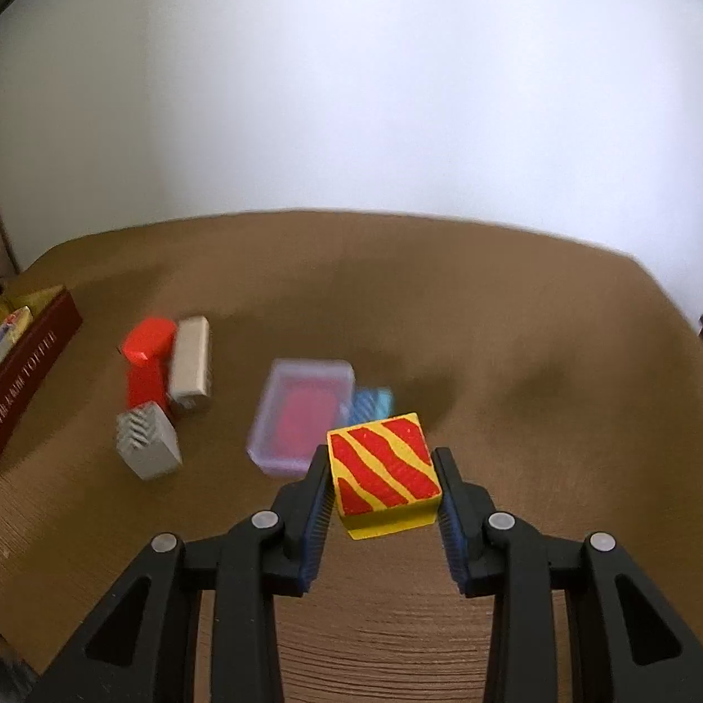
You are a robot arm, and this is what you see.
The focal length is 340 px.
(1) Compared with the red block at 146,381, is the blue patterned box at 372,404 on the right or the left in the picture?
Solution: right
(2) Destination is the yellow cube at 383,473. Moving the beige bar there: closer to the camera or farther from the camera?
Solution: closer
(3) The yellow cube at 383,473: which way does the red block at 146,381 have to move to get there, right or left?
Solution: right
